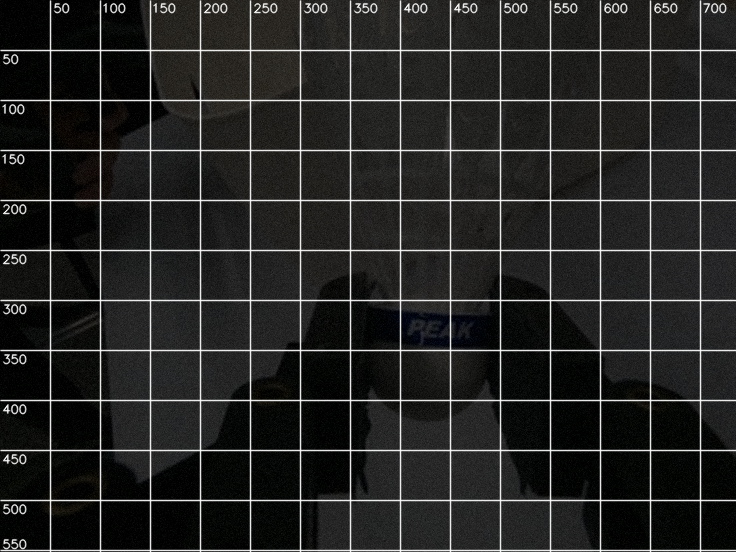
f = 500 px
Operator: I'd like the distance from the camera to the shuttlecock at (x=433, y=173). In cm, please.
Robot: 7.0 centimeters
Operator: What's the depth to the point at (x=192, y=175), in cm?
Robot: 42.1 centimeters
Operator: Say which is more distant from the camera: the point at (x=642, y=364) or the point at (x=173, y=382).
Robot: the point at (x=173, y=382)
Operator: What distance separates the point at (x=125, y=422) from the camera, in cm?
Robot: 30.6 centimeters
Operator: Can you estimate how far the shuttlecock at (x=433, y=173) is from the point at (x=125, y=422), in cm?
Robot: 30.1 centimeters
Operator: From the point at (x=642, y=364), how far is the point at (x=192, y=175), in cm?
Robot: 35.8 centimeters
